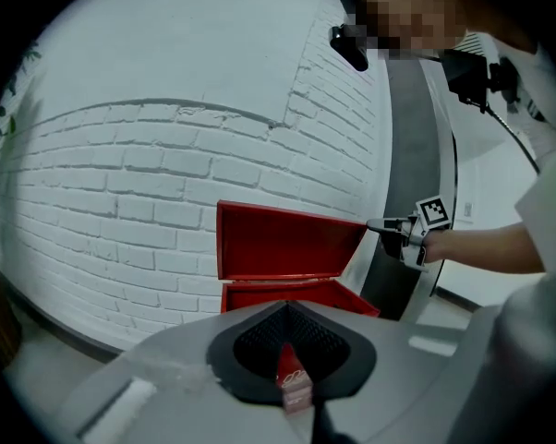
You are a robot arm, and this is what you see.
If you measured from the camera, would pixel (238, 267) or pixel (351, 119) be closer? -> Pretty sure it's pixel (238, 267).
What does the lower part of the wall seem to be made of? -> It seems to be made of bricks painted white.
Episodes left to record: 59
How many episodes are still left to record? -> 59 episodes
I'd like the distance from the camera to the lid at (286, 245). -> Roughly 290 millimetres.
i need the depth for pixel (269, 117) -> It's roughly 319 millimetres from the lens.
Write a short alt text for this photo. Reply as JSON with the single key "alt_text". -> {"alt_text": "Wide-angle gripper view of an open red box near a white wall, with a person's arm reaching in from the right."}
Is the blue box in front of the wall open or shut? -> It's open, but it's red, not blue.
